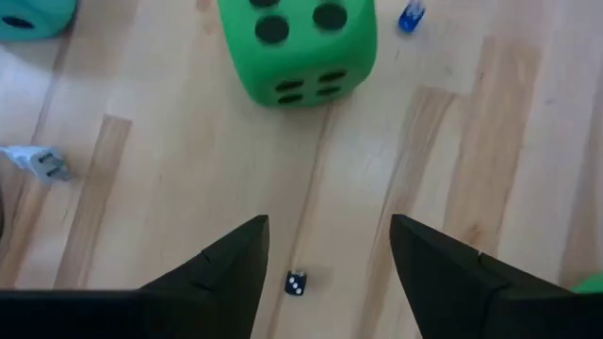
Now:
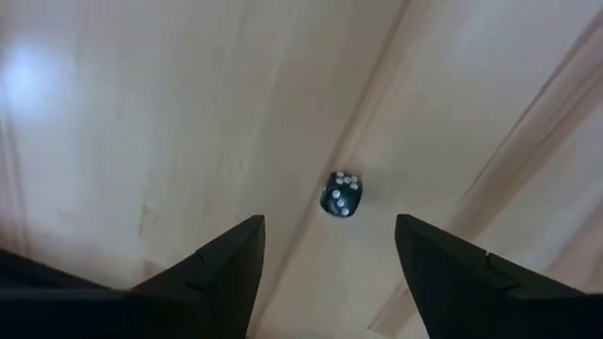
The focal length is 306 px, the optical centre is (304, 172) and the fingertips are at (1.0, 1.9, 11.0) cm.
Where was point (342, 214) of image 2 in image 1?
[296, 292]
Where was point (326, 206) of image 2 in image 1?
[287, 289]
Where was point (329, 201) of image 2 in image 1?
[288, 286]
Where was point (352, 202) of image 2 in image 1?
[301, 284]
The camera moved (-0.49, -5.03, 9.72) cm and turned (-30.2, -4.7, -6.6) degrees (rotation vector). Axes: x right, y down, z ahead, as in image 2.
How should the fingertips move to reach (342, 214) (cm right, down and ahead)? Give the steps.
Same point in image 1: (296, 292)
Lens distortion: small
Without the rotation = (296, 292) rotated by (30.2, 4.7, 6.6) degrees = (318, 125)
Parallax in y = 125 - 214 = -89 px
Pixels from centre = 125 - 172 = -47 px
Depth = (focal length * move down - pixels from centre * move ahead) / parallax = (306 * (-5.03) - (-47) * 9.72) / (-89) = (-1539.18 - (-456.84)) / (-89) = -1082.34 / (-89) = 12.2 cm
Right of the camera = (x - centre x) * depth / focal length = (342 - 304) * 12.2 / 306 = 1.5 cm
Down from the camera = (y - centre y) * depth / focal length = (214 - 172) * 12.2 / 306 = 1.7 cm
Offset = (right, down, depth) - fingertips = (1.5, 1.7, 12.2) - (1.0, 1.9, 11.0) = (0.5, -0.2, 1.2) cm
Is that point where the fingertips would close? maybe
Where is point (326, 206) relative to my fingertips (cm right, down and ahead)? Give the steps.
Same point in image 1: (287, 289)
Lens distortion: small
Without the rotation = (287, 289) rotated by (30.2, 4.7, 6.6) degrees = (309, 121)
Parallax in y = 121 - 206 = -85 px
Pixels from centre = 121 - 172 = -51 px
Depth = (focal length * move down - pixels from centre * move ahead) / parallax = (306 * (-5.03) - (-51) * 9.72) / (-85) = (-1539.18 - (-495.72)) / (-85) = -1043.46 / (-85) = 12.3 cm
Right of the camera = (x - centre x) * depth / focal length = (326 - 304) * 12.3 / 306 = 0.9 cm
Down from the camera = (y - centre y) * depth / focal length = (206 - 172) * 12.3 / 306 = 1.4 cm
Offset = (right, down, depth) - fingertips = (0.9, 1.4, 12.3) - (1.0, 1.9, 11.0) = (-0.1, -0.5, 1.3) cm
Is that point where the fingertips would close? maybe
